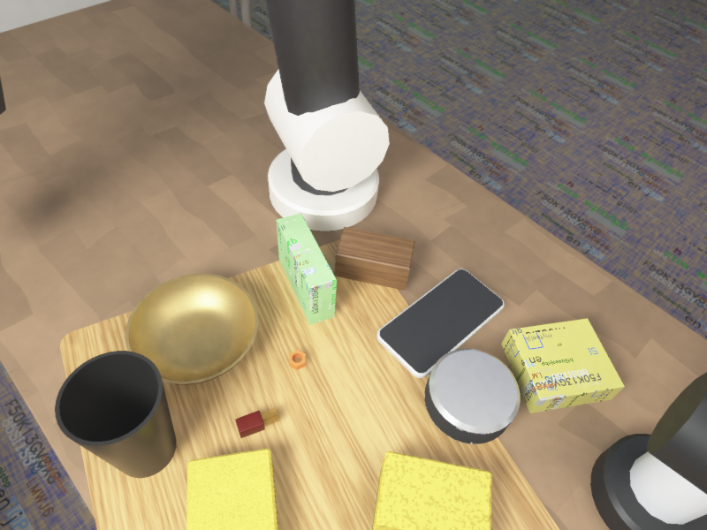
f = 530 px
Question: How far is the can at (471, 396) from where the picture was taken? (in centimetres)
Answer: 48.3 cm

Question: Could you estimate how far the box at (560, 365) is from the camera? (in centimetres)
Answer: 51.6 cm

Question: does the block at (374, 258) sit closer to the lens than pixel (684, 414) does
(Y/N)
Answer: N

Question: closer to camera: pixel (263, 306) or pixel (444, 374)?
Answer: pixel (444, 374)

Question: How far away from the viewer does the plug at (256, 421) sit? (in centimetres)
Answer: 47.7 cm

Question: Give me the depth of pixel (375, 458). (in centimetres)
Answer: 47.7 cm

